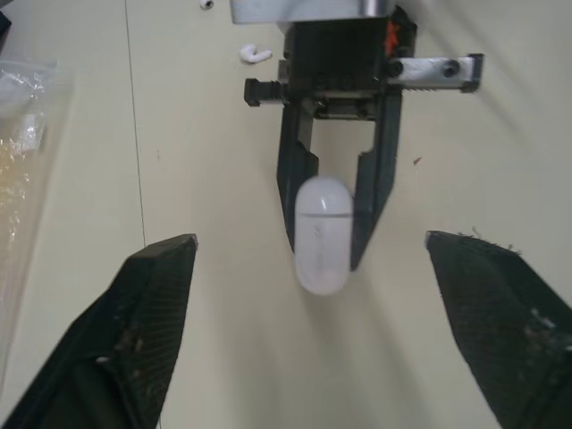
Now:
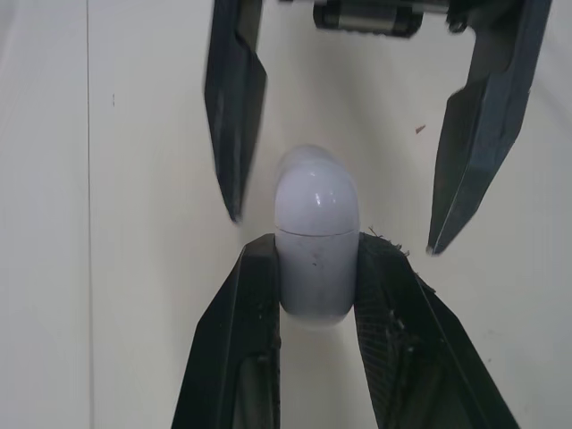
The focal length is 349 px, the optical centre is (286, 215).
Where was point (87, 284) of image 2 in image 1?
hidden
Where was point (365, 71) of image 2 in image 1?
hidden
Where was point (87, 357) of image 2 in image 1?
hidden
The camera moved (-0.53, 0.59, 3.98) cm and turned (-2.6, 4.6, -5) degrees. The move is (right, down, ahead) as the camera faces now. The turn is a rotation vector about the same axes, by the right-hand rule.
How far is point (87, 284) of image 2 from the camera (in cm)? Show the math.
Same point in image 1: hidden, so can't triangulate
Depth ≈ 22.3 cm
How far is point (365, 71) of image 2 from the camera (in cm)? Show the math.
Same point in image 1: hidden, so can't triangulate
Depth ≈ 21.8 cm
